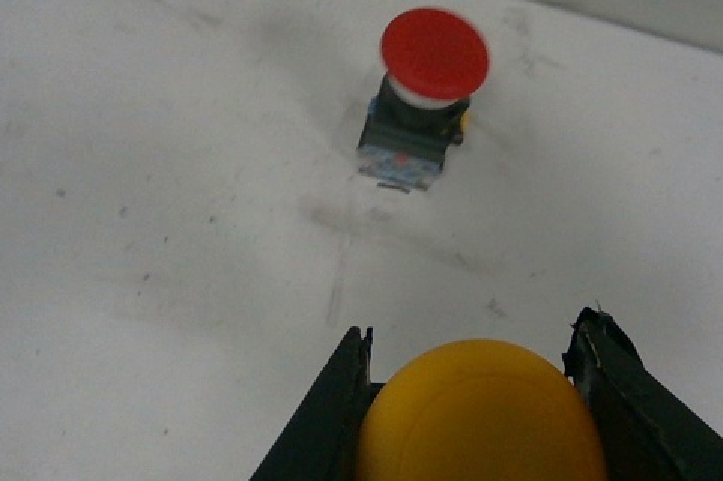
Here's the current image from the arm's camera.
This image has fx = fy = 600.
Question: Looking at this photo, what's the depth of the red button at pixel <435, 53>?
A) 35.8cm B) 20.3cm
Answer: B

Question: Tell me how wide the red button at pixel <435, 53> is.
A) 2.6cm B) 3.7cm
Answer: B

